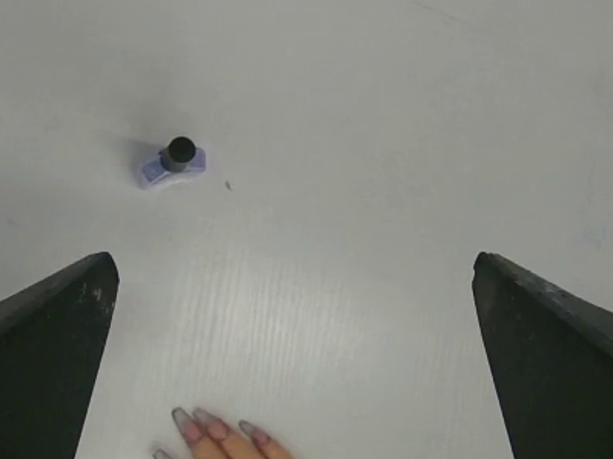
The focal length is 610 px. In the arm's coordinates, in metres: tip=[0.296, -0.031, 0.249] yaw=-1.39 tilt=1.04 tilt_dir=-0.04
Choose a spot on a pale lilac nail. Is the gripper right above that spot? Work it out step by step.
Pale lilac nail: pixel (185, 422)
Where the gripper would land: (160, 261)
Error right in the picture ~ 0.017 m
Error up in the picture ~ -0.099 m
Picture right, in the arm's axes = (cos(yaw), sin(yaw)) = (cos(-1.39), sin(-1.39)) = (0.180, -0.984)
Picture up, in the arm's axes = (-sin(yaw), cos(yaw)) = (0.984, 0.180)
Move = error right * picture right + error up * picture up = 0.017 * (0.180, -0.984) + (-0.099) * (0.984, 0.180) = (-0.094, -0.035) m
New position = tip + move = (0.296, -0.031) + (-0.094, -0.035) = (0.202, -0.066) m
Length of the move = sqrt((-0.094)**2 + (-0.035)**2) = 0.100 m
Lined up (within 0.02 m)? 0.100 >= 0.02, so no
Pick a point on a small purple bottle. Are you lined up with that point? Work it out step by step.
Small purple bottle: pixel (182, 161)
Where the gripper would land: (160, 261)
Error right in the picture ~ 0.000 m
Error up in the picture ~ 0.053 m
Picture right, in the arm's axes = (cos(yaw), sin(yaw)) = (cos(-1.39), sin(-1.39)) = (0.180, -0.984)
Picture up, in the arm's axes = (-sin(yaw), cos(yaw)) = (0.984, 0.180)
Move = error right * picture right + error up * picture up = 0.000 * (0.180, -0.984) + 0.053 * (0.984, 0.180) = (0.052, 0.010) m
New position = tip + move = (0.296, -0.031) + (0.052, 0.010) = (0.348, -0.021) m
Length of the move = sqrt(0.052**2 + 0.010**2) = 0.053 m
Lined up (within 0.02 m)? 0.053 >= 0.02, so no
